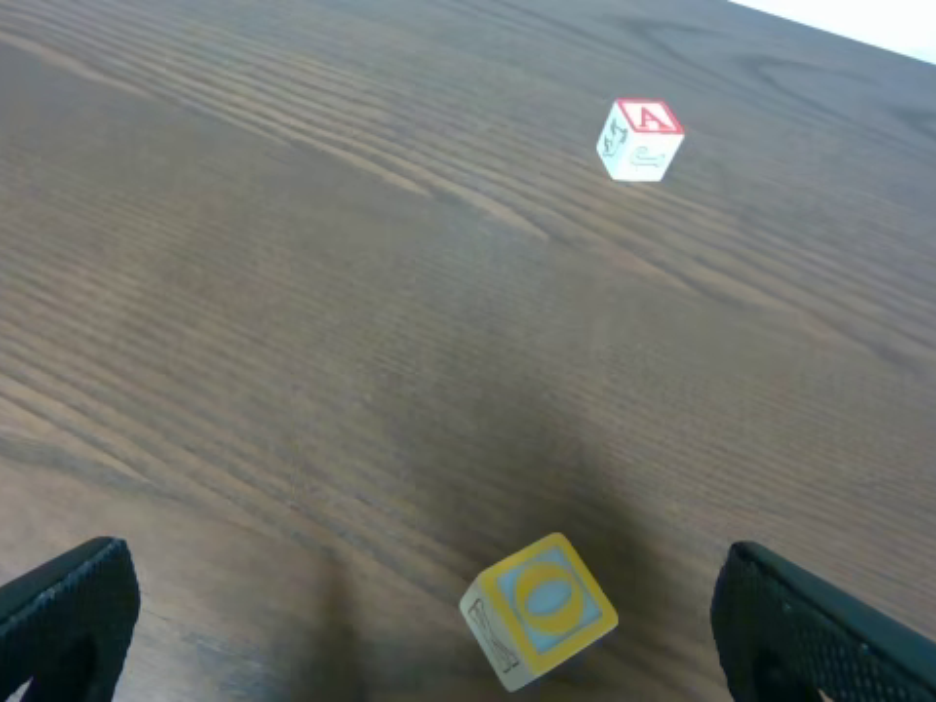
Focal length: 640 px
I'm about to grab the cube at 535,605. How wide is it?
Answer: 3.8 cm
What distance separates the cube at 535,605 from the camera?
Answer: 17.0 cm
